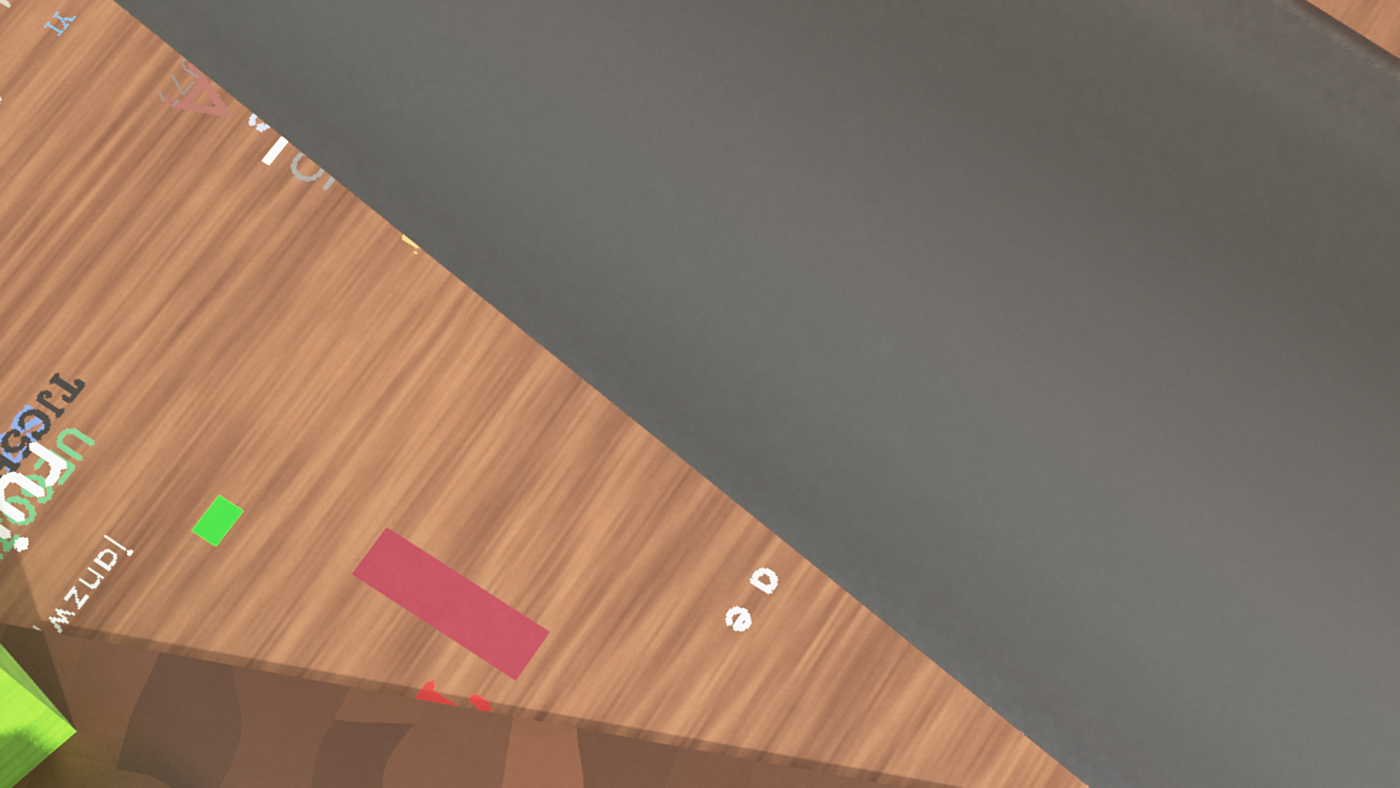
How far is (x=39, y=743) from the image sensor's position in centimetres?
49.5

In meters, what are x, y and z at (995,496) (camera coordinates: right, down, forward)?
(0.025, 0.009, 0.188)

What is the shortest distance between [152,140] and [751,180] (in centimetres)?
39.8

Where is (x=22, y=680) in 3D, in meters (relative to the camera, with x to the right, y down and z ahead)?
(-0.146, 0.062, 0.482)

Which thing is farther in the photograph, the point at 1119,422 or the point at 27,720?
the point at 27,720

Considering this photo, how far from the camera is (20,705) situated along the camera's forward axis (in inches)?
18.66

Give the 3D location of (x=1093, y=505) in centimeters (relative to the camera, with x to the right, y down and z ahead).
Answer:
(3.2, 0.9, 18.3)

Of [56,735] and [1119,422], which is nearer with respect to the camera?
[1119,422]

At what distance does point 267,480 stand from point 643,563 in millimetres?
92

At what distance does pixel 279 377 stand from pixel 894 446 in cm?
36.5

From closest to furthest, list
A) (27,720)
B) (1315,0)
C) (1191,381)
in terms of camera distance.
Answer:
(1191,381) → (27,720) → (1315,0)

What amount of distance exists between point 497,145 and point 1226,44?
0.220 feet

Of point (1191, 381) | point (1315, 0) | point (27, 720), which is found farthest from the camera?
point (1315, 0)

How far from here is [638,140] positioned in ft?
0.656

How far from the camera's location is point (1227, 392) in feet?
0.585

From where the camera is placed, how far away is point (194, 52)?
0.789ft

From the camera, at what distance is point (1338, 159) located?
18.4 cm

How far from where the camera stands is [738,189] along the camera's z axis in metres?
0.196

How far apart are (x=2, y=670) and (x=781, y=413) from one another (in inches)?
11.90

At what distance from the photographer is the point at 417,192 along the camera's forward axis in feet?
0.730

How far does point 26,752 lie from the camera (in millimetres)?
493

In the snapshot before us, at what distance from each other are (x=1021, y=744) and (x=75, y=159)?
0.901 ft

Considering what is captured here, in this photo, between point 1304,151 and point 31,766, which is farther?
point 31,766
